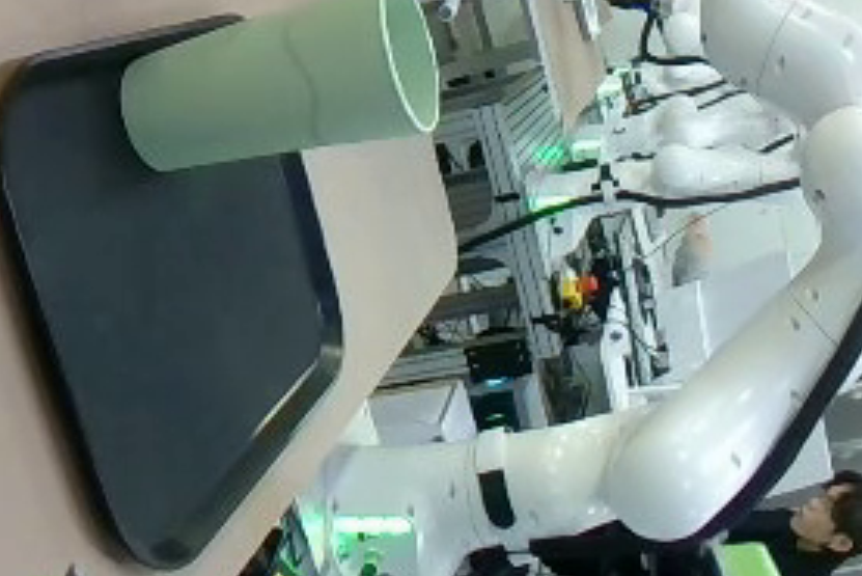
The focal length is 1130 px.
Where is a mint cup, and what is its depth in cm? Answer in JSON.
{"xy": [340, 70], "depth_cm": 54.8}
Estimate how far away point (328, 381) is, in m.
0.774
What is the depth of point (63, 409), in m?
0.502
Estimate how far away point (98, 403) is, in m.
0.525
